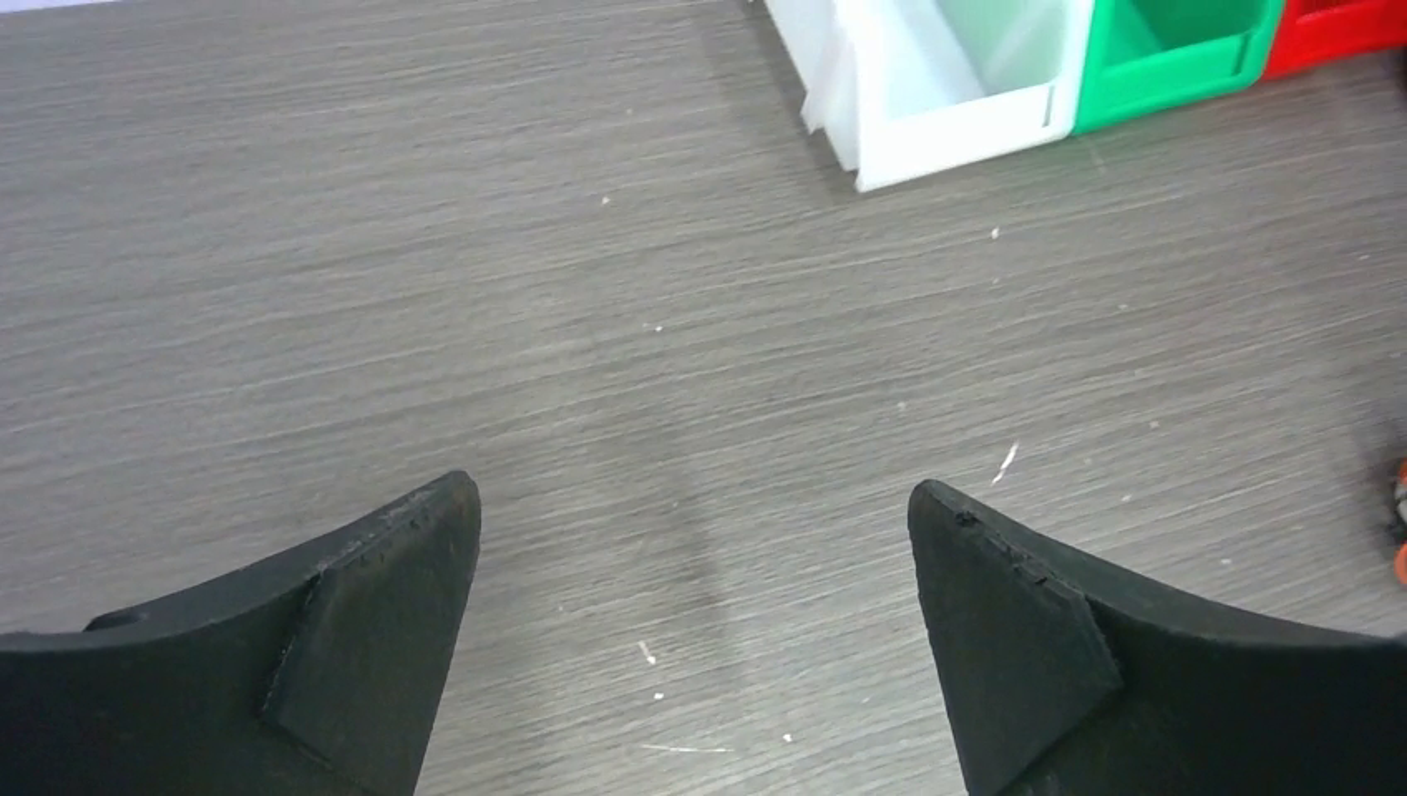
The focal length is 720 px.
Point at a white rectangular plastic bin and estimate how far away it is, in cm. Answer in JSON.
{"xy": [939, 78], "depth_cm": 39.7}
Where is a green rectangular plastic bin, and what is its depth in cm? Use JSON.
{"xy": [1145, 65], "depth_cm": 35.8}
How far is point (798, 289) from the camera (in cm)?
35.2
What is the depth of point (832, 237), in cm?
36.2
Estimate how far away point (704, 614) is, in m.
0.30
